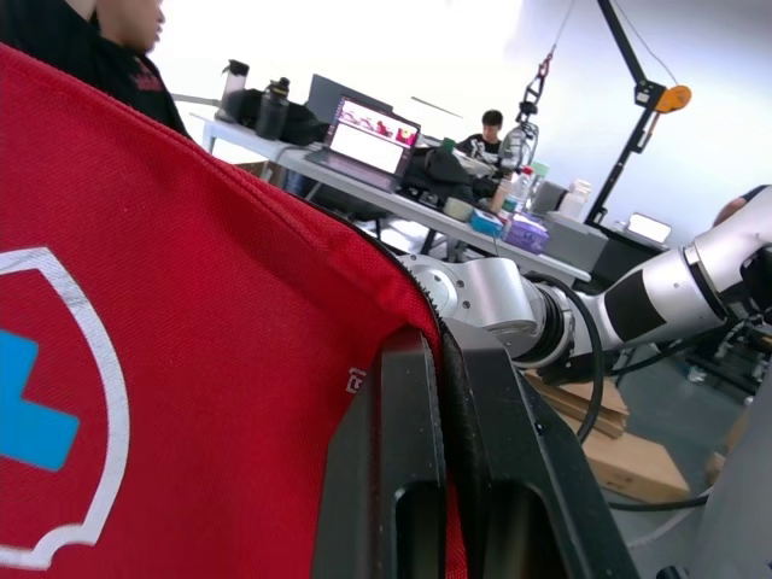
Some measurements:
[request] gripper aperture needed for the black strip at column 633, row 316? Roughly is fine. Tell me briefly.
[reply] In reality, the black strip at column 633, row 316 is 0.03m wide.
